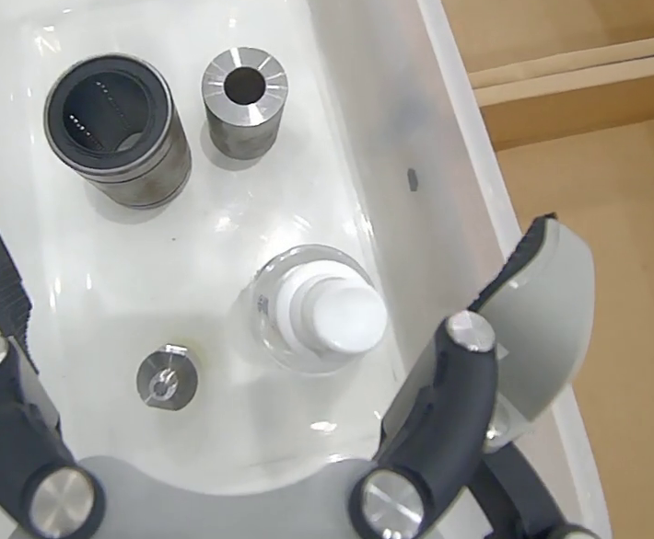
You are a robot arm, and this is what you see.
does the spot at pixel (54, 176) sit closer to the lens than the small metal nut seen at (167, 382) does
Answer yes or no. No
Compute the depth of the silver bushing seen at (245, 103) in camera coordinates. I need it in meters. 0.193 m or so.
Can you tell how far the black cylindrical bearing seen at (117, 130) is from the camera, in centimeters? Looks like 19.9 cm.
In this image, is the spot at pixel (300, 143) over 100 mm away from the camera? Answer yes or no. Yes
